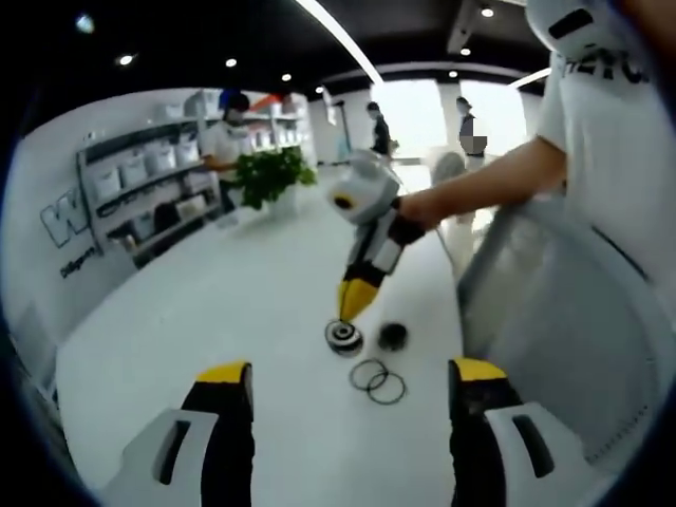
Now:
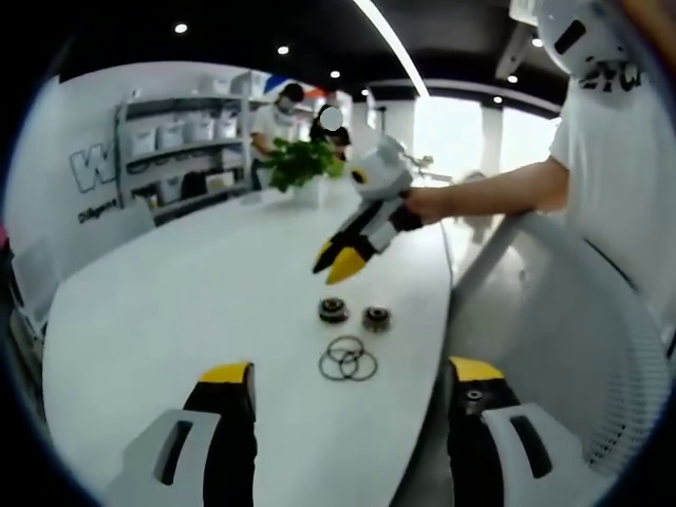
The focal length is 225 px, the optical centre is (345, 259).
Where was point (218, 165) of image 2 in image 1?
[186, 190]
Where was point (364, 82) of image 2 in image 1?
[317, 80]
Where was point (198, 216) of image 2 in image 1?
[176, 250]
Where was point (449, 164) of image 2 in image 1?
[415, 147]
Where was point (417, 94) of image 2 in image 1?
[371, 82]
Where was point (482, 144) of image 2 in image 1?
[444, 120]
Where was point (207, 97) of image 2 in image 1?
[163, 125]
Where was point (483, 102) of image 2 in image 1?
[438, 79]
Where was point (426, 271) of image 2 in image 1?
[425, 271]
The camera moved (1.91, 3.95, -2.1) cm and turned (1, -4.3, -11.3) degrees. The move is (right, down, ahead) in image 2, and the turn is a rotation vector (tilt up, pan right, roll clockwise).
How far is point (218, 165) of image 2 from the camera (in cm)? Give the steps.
Same point in image 1: (186, 190)
Lens distortion: too large to triangulate
Estimated depth ≈ 245.8 cm
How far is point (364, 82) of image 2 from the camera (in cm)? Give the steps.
Same point in image 1: (317, 80)
Lens distortion: too large to triangulate
Estimated depth ≈ 368.8 cm
